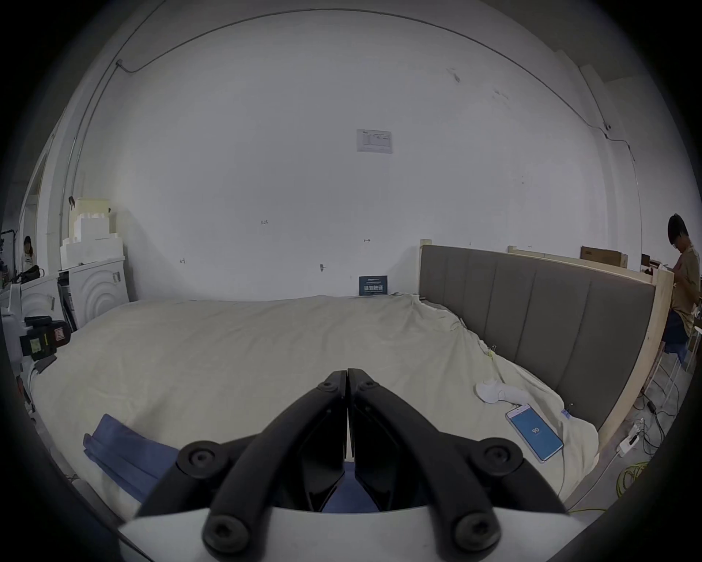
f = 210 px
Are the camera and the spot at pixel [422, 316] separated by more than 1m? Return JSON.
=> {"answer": false}
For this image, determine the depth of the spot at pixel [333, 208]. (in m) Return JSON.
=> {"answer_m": 1.158}
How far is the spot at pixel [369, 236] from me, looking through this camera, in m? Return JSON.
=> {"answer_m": 1.212}
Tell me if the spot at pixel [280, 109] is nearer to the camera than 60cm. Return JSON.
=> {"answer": false}
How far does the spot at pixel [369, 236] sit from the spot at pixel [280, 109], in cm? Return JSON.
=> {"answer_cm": 103.0}
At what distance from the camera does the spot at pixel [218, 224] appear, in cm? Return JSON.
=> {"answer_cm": 109.8}
